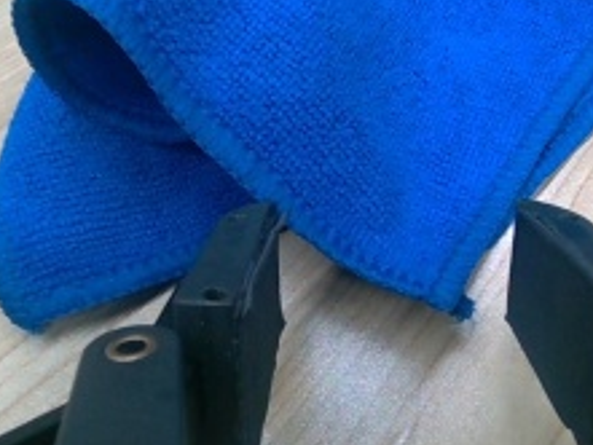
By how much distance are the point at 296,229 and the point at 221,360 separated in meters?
0.04

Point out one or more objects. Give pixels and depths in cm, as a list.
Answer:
- cloth (358, 65): 12.8 cm

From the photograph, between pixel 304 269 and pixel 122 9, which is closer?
pixel 122 9

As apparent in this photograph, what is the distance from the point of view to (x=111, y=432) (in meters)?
0.06

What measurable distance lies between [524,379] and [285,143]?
2.58 inches

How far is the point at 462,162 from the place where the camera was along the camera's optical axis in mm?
131

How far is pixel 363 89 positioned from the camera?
128 mm

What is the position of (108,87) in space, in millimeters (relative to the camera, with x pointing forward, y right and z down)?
(124, -39, -28)

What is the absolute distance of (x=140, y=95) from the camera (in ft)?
0.41

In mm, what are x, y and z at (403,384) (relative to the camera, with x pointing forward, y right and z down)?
(114, 21, 32)

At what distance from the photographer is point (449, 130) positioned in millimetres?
134

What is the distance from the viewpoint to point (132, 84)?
0.13 m

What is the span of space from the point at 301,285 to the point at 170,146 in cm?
4.0

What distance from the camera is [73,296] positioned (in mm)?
123

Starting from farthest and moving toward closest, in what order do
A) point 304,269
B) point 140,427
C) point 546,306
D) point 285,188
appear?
point 304,269, point 285,188, point 546,306, point 140,427

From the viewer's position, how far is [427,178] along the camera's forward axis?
0.422 feet

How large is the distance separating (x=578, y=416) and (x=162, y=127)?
0.308 ft

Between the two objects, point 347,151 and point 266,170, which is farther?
point 347,151
